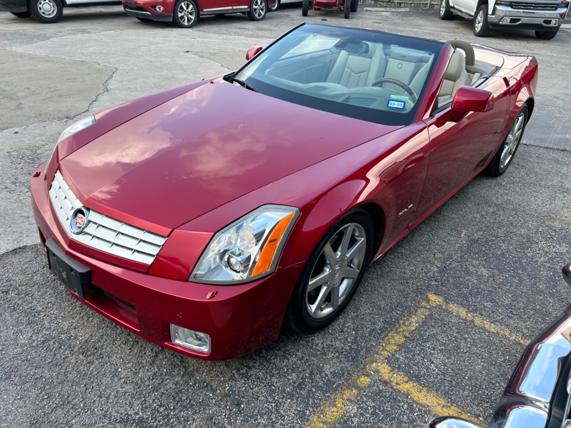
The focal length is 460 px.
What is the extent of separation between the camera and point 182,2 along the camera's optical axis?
10.6m

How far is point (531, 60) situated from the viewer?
14.0ft

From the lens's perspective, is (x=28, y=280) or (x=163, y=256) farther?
(x=28, y=280)

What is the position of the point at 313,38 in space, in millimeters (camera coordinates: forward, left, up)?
(3438, -204, 1304)

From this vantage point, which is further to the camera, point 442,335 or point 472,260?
point 472,260

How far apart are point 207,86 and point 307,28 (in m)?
0.98

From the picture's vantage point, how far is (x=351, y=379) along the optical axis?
6.98ft

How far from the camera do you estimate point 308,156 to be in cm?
224

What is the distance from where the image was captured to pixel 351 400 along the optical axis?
2021mm

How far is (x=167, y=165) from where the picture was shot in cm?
217

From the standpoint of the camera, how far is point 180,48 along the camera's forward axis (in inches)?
340

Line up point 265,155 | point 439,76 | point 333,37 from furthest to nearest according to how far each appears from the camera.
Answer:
point 333,37, point 439,76, point 265,155

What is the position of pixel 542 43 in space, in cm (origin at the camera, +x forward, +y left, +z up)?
(1128, -625, 415)

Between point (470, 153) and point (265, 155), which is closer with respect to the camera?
point (265, 155)

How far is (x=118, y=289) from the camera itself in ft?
6.15

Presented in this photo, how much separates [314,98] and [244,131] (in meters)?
0.61

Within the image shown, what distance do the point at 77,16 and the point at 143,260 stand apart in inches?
485

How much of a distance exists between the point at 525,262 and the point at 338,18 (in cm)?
1243

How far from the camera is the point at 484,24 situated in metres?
11.3

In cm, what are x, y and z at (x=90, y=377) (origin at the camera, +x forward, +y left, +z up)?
(205, 86, -72)

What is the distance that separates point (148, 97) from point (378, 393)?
2.22 meters

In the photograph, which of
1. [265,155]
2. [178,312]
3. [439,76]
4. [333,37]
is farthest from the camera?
[333,37]

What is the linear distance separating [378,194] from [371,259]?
50 cm
